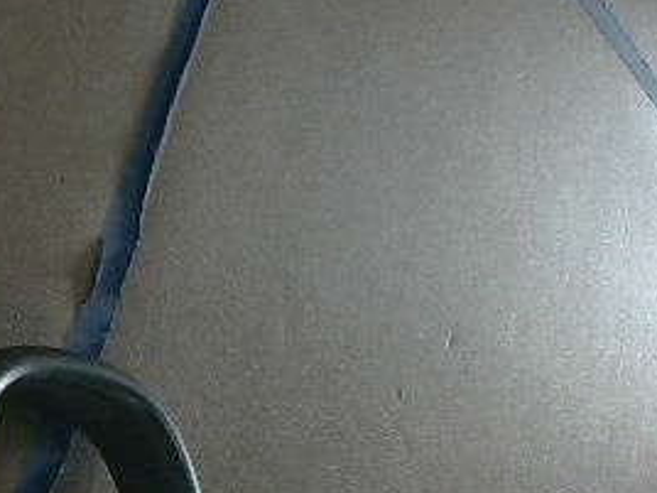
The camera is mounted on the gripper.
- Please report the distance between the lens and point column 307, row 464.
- It's roughly 11.6 in from the lens.
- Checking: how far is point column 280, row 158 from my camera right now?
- About 10.7 in from the camera.
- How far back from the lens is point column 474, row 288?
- Roughly 14.1 in.
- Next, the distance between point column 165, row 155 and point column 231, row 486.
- Somewhere around 3.2 in.
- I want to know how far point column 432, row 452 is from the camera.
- It's roughly 13.7 in from the lens.
